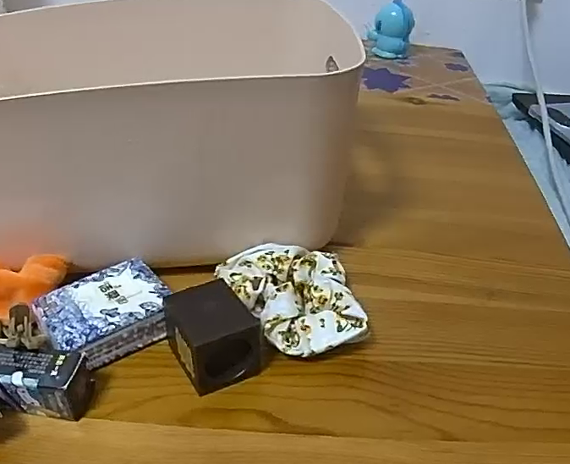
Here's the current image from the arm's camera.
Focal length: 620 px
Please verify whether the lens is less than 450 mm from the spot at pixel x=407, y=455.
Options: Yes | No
Yes
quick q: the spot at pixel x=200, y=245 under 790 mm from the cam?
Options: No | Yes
Yes
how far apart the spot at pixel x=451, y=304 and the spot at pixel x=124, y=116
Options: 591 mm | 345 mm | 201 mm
201 mm
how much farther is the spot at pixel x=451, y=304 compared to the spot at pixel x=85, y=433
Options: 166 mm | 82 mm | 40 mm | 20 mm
82 mm
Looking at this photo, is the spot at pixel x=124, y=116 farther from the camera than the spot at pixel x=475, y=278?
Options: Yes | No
No
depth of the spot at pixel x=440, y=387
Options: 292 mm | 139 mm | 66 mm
292 mm
